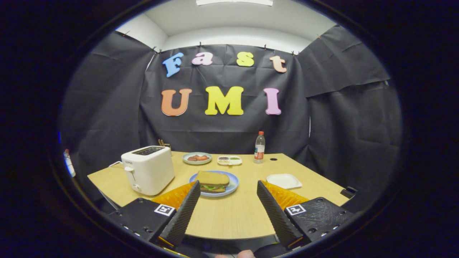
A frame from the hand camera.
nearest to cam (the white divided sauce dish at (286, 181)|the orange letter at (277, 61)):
the white divided sauce dish
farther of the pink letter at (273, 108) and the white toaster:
the pink letter
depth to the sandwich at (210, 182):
36.9cm
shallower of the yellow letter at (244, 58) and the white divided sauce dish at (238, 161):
the white divided sauce dish
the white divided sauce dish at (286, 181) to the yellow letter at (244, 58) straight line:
130.4cm
